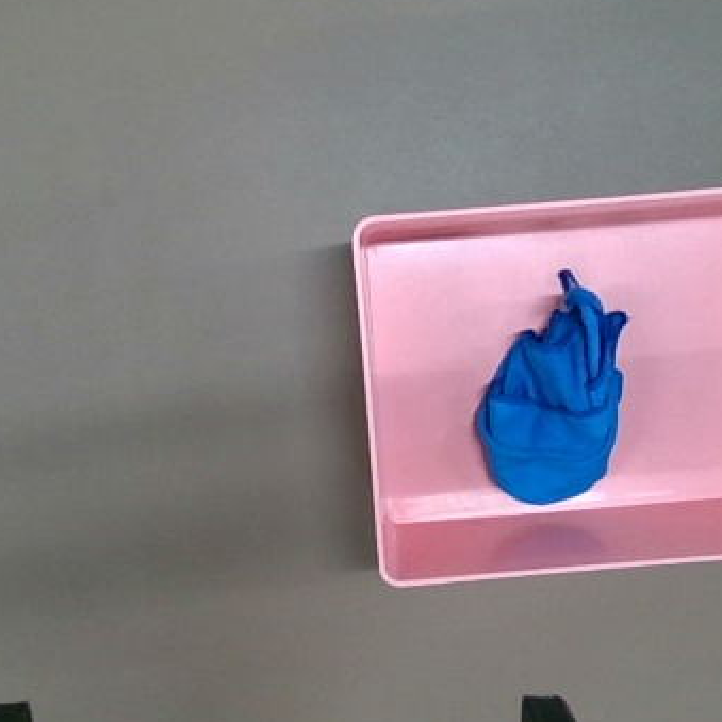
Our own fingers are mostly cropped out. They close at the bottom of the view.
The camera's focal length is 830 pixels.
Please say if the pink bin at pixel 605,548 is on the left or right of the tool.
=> Right.
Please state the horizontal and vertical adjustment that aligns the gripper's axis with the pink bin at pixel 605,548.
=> 20.2 cm right; 7.9 cm down.
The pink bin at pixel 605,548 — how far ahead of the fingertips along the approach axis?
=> Approximately 39.4 cm.
